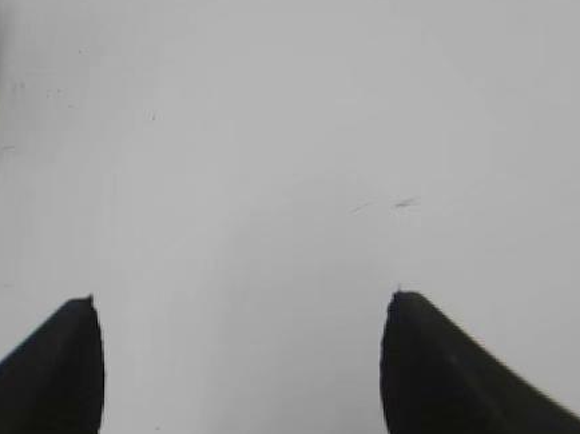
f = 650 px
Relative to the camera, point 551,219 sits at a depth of 15.5 inches.
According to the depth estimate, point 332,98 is 17.2 inches from the camera.
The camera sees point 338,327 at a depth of 13.7 inches.
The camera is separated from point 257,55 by 17.8 inches.
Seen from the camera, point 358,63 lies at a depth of 17.9 inches.
